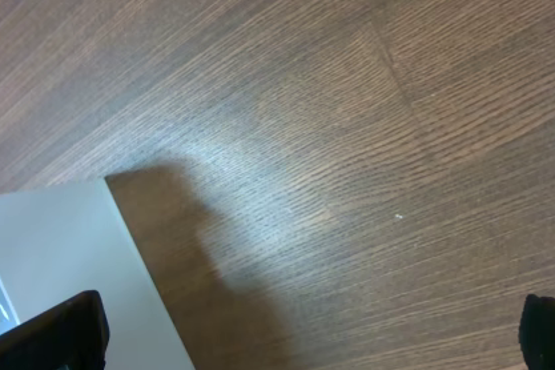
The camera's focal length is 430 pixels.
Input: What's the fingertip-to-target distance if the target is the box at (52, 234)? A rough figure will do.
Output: The straight-line distance between the gripper tips and the box at (52, 234) is 27 cm.
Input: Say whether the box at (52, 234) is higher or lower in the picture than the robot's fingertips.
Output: The box at (52, 234) is higher in the picture.
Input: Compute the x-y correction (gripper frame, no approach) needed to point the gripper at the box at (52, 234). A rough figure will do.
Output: To center the box at (52, 234) on the tool axis, the gripper moves 19 cm to the left and 10 cm down.
